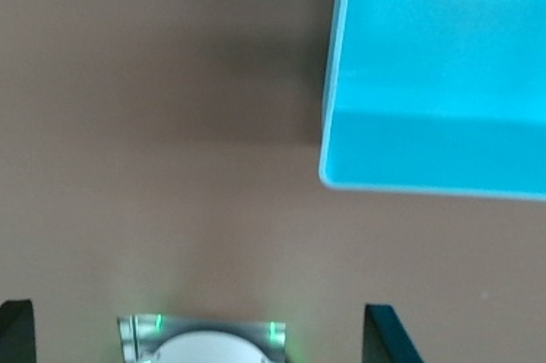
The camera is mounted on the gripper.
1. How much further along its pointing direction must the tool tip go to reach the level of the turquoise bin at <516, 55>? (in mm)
303 millimetres ahead.
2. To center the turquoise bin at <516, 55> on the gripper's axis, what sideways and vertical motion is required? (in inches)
It's 9.4 inches right and 2.9 inches up.
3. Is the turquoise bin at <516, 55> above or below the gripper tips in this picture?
In the picture, the turquoise bin at <516, 55> is above the gripper tips.
